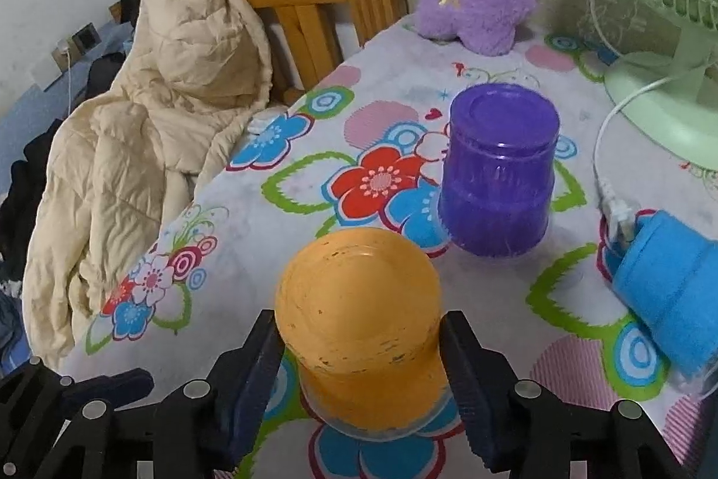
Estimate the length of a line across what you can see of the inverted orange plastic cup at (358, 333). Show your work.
Physical size ≈ 4.8 cm
Opposite edges: (282, 339), (439, 327)
Apparent size = √((439 - 282)² + (339 - 327)²) = 157 px
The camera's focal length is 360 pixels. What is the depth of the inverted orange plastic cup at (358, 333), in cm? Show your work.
Distance = focal length × physical size / apparent size = 360 × 4.8 / 157 = 11.0 cm
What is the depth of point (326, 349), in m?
0.10
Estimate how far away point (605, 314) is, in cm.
15.8
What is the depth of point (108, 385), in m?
0.14
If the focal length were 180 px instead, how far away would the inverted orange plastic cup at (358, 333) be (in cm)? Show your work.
Distance = focal length × physical size / apparent size = 180 × 4.8 / 157 = 5.5 cm
